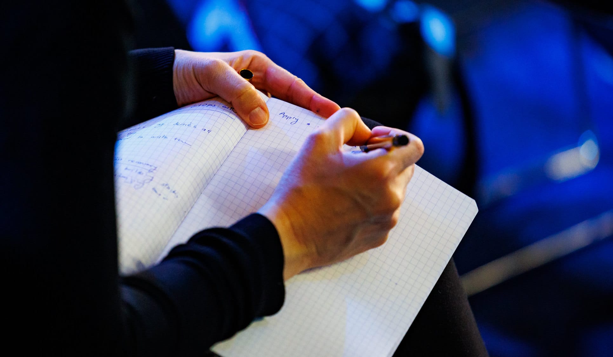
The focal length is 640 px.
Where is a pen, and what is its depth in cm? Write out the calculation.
Pixel: (385, 142)
Opposite edges: (360, 148), (408, 138)
Apparent size = sqrt((408 - 360)^2 + (148 - 138)^2) = 49 px
Actual size ≈ 3.4 cm
Depth = focal length * actual size / apparent size = 640 * 3.4 / 49 = 44.4 cm
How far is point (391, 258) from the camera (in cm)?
47.2
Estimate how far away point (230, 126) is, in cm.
49.4
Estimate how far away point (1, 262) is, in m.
0.30
